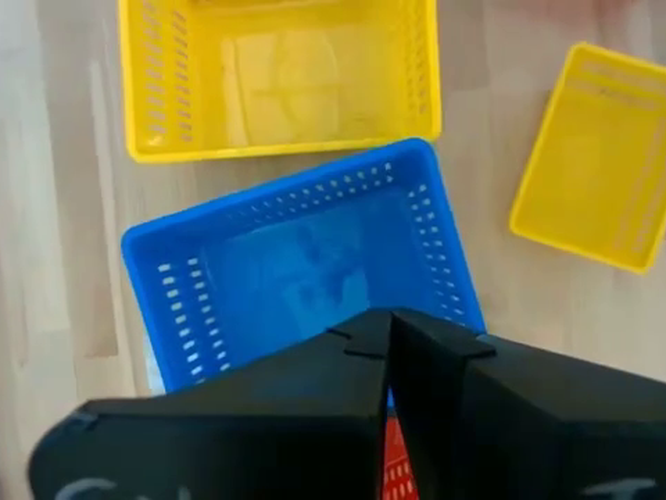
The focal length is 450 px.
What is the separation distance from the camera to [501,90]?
40.2 centimetres

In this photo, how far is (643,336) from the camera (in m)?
0.390

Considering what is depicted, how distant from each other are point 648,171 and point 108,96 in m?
0.498

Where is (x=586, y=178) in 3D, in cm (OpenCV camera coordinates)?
(22.5, -6.3, 39.0)

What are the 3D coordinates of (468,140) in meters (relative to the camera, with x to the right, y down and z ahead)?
(0.123, -0.099, 0.405)

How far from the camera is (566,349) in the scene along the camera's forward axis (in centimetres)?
39.7

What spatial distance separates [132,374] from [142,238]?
277 mm

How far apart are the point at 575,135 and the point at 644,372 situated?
0.221 m

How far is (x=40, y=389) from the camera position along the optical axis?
17.76 inches

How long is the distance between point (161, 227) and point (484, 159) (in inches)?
11.66

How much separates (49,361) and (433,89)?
1.474 feet

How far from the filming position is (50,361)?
45.0 cm

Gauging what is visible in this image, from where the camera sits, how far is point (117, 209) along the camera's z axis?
0.443 meters

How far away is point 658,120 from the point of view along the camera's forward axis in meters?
0.374

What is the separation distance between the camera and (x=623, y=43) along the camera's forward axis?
39.2 cm

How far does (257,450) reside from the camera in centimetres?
3.8

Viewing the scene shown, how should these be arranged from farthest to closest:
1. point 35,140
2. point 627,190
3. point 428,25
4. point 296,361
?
point 35,140 → point 627,190 → point 428,25 → point 296,361

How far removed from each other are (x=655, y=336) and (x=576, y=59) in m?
0.251

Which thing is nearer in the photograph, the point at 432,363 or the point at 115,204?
the point at 432,363

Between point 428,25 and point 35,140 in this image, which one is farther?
point 35,140

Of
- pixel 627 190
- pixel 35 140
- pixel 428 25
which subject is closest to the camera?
pixel 428 25

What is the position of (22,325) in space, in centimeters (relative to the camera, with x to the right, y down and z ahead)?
(-31.0, 7.6, 45.3)
